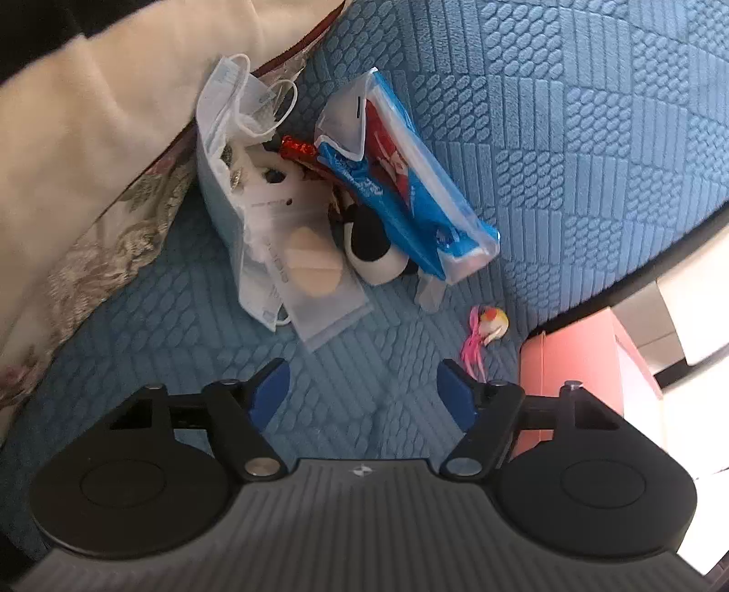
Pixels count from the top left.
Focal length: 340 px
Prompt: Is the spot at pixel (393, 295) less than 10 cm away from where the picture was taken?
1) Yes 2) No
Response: 2)

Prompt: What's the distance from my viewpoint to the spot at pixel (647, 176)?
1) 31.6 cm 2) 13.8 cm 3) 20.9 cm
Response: 3)

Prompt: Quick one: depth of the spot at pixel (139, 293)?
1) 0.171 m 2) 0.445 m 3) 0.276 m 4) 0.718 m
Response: 1)

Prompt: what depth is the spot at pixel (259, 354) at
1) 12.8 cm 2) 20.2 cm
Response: 2)

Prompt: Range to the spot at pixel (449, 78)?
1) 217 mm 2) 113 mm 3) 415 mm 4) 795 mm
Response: 1)

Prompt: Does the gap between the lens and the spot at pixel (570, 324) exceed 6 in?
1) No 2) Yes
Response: 2)

